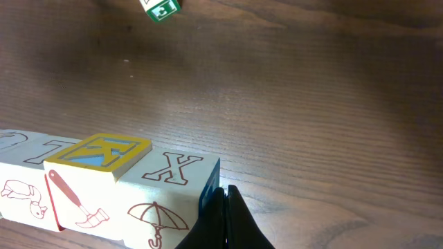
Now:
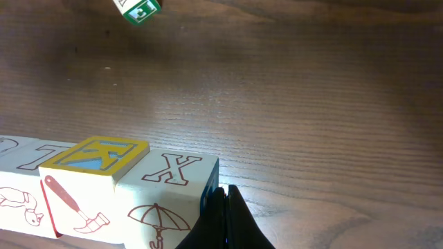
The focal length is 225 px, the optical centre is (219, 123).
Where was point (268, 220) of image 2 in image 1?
[268, 217]
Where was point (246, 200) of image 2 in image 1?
[248, 196]
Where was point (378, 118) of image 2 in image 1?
[379, 125]
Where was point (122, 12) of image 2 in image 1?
[146, 9]
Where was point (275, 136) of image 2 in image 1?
[280, 135]
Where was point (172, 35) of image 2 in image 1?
[188, 34]
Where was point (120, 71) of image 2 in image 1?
[137, 64]
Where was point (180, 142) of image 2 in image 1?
[188, 135]
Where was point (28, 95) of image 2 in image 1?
[49, 81]
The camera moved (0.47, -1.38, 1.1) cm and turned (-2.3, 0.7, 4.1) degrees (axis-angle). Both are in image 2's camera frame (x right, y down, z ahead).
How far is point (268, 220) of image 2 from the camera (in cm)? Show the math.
Same point in image 1: (268, 217)
Lens distortion: small
Without the rotation = (268, 217) rotated by (2.3, -0.7, -4.1) degrees = (271, 203)
Parallax in y = 203 − 220 = -17 px
Pixels from centre = 203 − 123 = 80 px
Depth = (focal length × move down − pixels from centre × move ahead) ÷ parallax = (225 × (-1.38) − 80 × 1.1) ÷ (-17) = (-310.5 − 88) ÷ (-17) = -398.5 ÷ (-17) = 23.4 cm
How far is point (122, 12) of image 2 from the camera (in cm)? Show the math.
Same point in image 1: (146, 9)
Lens distortion: small
Without the rotation = (146, 9) rotated by (2.3, -0.7, -4.1) degrees = (133, 3)
Parallax in x = 133 − 122 = 11 px
Pixels from centre = 133 − 219 = -86 px
Depth = (focal length × move right − pixels from centre × move ahead) ÷ parallax = (225 × 0.47 − (-86) × 1.1) ÷ 11 = (105.75 − (-94.6)) ÷ 11 = 200.35 ÷ 11 = 18.2 cm
